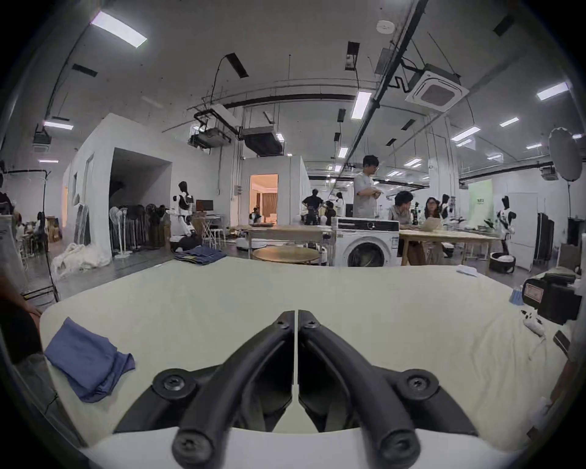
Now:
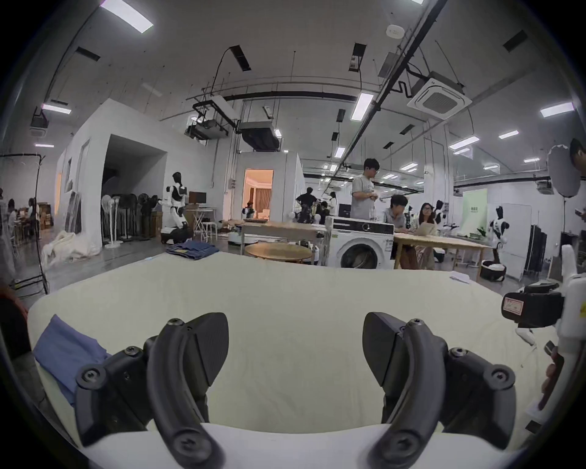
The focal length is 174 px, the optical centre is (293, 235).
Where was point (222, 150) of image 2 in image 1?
[226, 157]
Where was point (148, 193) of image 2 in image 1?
[155, 203]
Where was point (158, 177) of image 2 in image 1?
[164, 187]
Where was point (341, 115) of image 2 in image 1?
[341, 115]
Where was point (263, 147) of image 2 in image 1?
[266, 152]
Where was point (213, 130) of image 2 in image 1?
[216, 138]
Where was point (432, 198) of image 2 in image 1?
[437, 192]
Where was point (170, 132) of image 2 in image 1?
[173, 142]
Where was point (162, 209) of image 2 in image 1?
[170, 218]
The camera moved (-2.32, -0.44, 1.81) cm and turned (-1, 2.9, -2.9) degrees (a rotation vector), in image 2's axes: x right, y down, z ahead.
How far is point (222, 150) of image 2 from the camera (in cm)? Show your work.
In image 1: (226, 157)
Lens distortion: too large to triangulate
Estimated depth ≈ 551.7 cm
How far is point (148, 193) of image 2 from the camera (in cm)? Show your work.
In image 1: (155, 203)
Lens distortion: too large to triangulate
Estimated depth ≈ 379.6 cm
